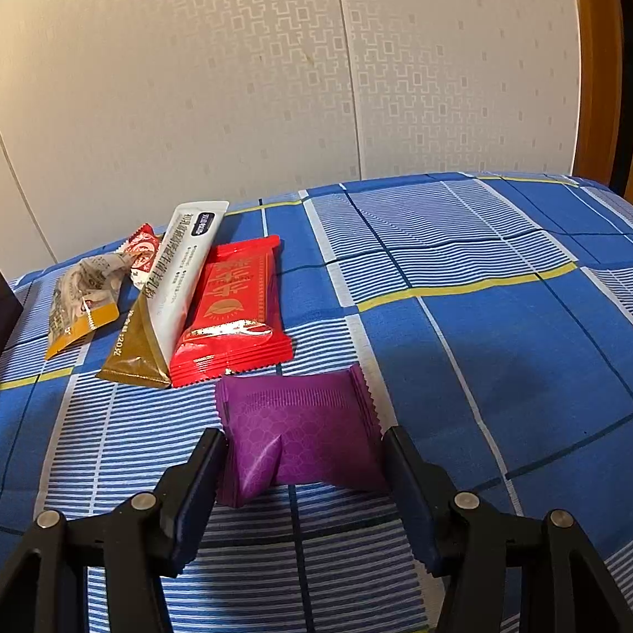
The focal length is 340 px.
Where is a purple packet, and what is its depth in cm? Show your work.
Pixel: (291, 429)
Edges: (228, 442), (379, 426)
Span in the image = √((379 - 228)² + (442 - 426)²) = 152 px
True span ≈ 5.2 cm
Depth = focal length · true span / span in the image = 340 · 5.2 / 152 = 11.6 cm
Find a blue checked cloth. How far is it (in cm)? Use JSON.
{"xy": [553, 351], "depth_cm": 13.7}
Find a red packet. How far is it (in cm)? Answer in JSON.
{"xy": [236, 331], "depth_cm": 16.1}
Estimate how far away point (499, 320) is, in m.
0.158
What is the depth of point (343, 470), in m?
0.104
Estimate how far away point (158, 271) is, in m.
0.200
